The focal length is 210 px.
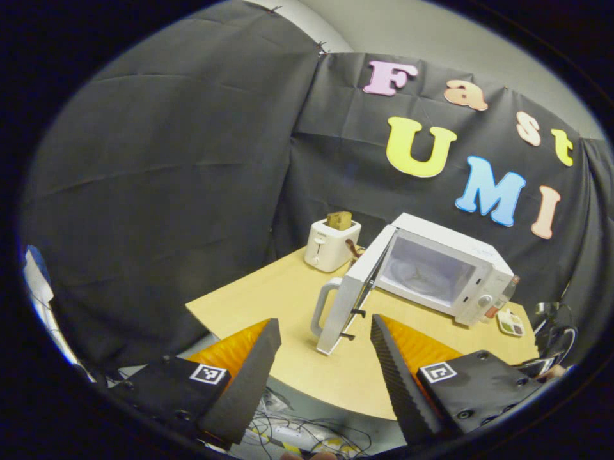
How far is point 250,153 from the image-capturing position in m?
0.862

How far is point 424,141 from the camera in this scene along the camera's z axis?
2.657ft

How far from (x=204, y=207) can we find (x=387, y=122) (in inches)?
38.98

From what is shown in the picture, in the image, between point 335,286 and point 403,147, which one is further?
point 403,147

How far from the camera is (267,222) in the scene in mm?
1111

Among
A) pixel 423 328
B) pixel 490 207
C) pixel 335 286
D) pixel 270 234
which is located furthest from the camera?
pixel 270 234

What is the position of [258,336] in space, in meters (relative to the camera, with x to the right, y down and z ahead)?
(-0.033, 0.078, 0.114)

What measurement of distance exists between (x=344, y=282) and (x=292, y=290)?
0.350 meters

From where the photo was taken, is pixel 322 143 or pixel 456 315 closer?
pixel 456 315

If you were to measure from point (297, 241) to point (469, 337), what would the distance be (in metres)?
1.055

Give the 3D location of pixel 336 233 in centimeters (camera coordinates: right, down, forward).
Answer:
(10.3, 1.4, 70.4)

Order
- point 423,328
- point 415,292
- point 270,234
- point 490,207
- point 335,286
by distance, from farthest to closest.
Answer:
1. point 270,234
2. point 490,207
3. point 415,292
4. point 423,328
5. point 335,286

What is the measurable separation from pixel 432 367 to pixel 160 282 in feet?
3.114

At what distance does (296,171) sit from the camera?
43.34 inches

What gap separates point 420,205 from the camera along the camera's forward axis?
90.5 cm

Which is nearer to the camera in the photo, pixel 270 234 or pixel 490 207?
pixel 490 207

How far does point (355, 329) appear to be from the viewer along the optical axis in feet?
1.591

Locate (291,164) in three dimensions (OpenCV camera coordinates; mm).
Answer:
(-93, -417, 1091)

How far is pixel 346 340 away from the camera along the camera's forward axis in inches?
17.37

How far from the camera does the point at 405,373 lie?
0.208ft

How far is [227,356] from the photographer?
85 mm

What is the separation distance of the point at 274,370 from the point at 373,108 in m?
1.272

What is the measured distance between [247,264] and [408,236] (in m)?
0.855
